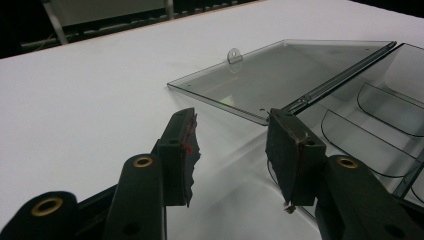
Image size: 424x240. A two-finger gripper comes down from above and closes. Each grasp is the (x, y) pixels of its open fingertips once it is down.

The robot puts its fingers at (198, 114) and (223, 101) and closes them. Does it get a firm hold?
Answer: Yes

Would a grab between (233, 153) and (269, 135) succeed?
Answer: No

